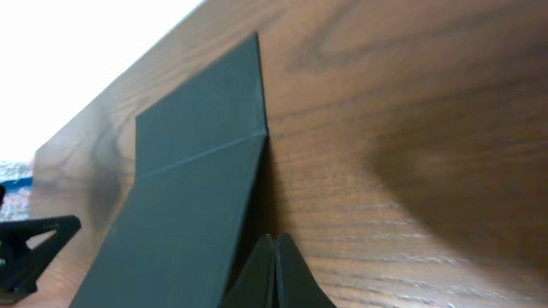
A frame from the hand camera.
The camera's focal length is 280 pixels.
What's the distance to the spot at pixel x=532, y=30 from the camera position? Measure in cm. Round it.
10

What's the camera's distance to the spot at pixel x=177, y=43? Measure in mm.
284

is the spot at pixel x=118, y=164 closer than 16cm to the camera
no

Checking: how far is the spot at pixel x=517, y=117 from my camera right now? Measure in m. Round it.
0.10

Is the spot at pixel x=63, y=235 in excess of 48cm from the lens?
no

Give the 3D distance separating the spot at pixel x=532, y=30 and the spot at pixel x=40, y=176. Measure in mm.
900

